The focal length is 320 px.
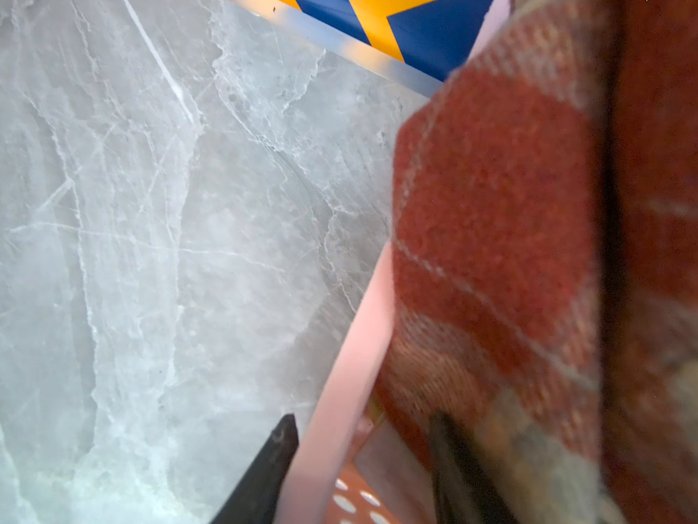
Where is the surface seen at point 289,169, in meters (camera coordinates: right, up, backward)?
(-0.032, 0.048, -0.177)

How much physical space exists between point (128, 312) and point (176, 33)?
0.474ft

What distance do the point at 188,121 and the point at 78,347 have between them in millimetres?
111

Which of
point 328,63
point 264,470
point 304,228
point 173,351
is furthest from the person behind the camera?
point 328,63

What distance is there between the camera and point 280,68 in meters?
0.189

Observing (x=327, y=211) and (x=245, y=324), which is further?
(x=327, y=211)

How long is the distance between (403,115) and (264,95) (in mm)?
86

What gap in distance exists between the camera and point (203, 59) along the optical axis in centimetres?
18.0

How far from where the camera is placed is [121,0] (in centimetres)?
17.6

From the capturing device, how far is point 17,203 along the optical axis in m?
0.147

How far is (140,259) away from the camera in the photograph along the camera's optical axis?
0.153 meters

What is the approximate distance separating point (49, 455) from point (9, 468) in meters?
0.012

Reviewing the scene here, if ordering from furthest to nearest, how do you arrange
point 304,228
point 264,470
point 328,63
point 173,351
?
point 328,63 → point 304,228 → point 173,351 → point 264,470

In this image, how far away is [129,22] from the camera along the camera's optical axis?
175mm

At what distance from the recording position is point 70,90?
161mm

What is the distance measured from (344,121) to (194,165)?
86 mm

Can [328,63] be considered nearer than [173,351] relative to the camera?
No

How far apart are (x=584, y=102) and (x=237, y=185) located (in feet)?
0.506

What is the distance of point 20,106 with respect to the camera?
0.510 ft

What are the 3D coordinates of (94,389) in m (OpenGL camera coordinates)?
(-0.105, -0.049, -0.140)

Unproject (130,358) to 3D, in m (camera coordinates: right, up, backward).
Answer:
(-0.094, -0.039, -0.144)

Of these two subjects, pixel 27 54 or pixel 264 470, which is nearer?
pixel 264 470

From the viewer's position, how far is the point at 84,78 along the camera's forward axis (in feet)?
0.538
